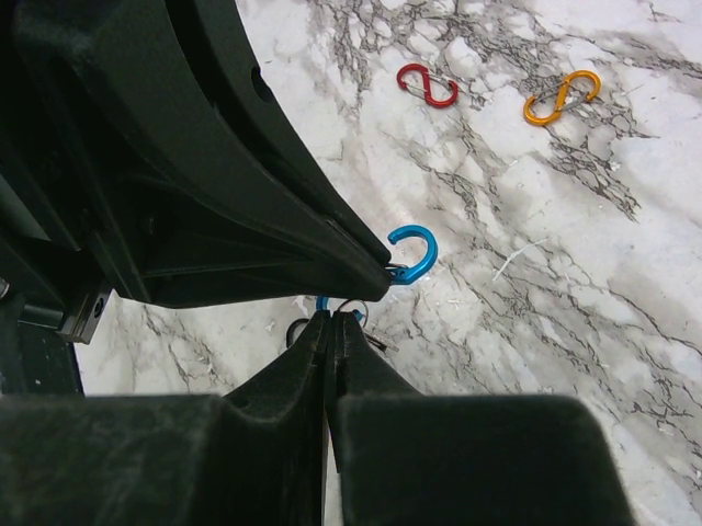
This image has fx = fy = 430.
<question>how far is the point at x=267, y=283 from the point at x=165, y=175 in real life
Answer in millimeters. Reply in plain English.</question>
<answer>Around 72mm, point to point.</answer>
<question>The point at x=501, y=362 vs the point at x=75, y=339, which is nearer the lens? Reply in plain English.</question>
<answer>The closer one is the point at x=75, y=339.</answer>
<question>Tell me how far into the scene the point at x=165, y=175 sits, measured from the camera. Answer in millimeters. Reply in plain English.</question>
<answer>That's 80mm.</answer>
<question>Camera-to-point at x=132, y=139 range (millimeters)? Reply in plain English.</question>
<answer>Maybe 70mm.</answer>
<question>hey which is further back, the point at x=611, y=174 or the point at x=267, y=283
Reply in plain English.</question>
<answer>The point at x=611, y=174 is further.</answer>
<question>How far off is the point at x=595, y=225 from whoever took this picture (millimeters)? Reply in plain English.</question>
<answer>Estimated at 255mm.</answer>
<question>How much is the distance from the point at x=132, y=139 to the point at x=75, y=339 (millimeters)? Reply in plain English.</question>
<answer>My estimate is 75mm.</answer>
<question>Not the pixel distance, the real one: how far is the point at x=611, y=174 from the point at x=501, y=362 (millimeters)? Reply in plain English.</question>
<answer>Around 134mm.</answer>
